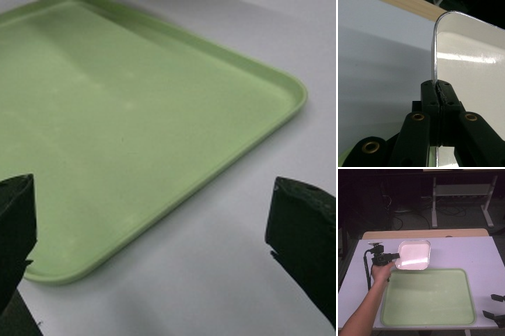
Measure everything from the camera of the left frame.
I want the depth gap: how far behind point 150,235 is point 206,69? Answer: approximately 4.6 inches
Give me the range from the camera to the green tray at 105,119. Answer: approximately 10.0 inches
How far is point 171,282 from me, looking through this camera? Answer: approximately 6.7 inches
What depth does the camera see point 80,251 at? Answer: approximately 6.9 inches
